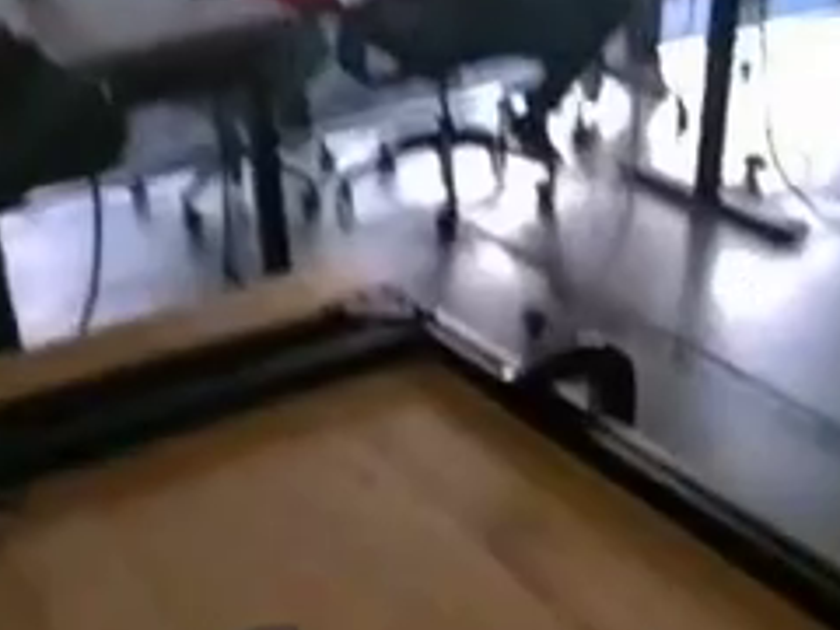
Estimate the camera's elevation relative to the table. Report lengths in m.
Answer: 0.366
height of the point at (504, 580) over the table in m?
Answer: 0.000
